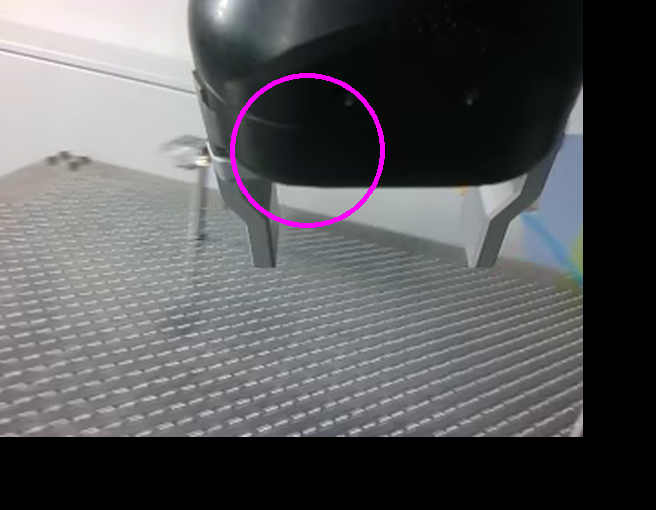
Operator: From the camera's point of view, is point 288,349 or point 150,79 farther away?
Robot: Point 150,79 is the more distant one.
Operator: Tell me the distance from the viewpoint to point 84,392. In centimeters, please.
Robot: I'd say 37.8cm.
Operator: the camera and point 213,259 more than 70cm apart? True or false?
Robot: False.
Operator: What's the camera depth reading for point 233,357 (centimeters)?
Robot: Roughly 43.4cm.
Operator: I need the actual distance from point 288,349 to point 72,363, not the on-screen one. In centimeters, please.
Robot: approx 16.2cm
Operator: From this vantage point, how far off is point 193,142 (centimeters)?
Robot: Roughly 55.0cm.
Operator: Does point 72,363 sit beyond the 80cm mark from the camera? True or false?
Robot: False.
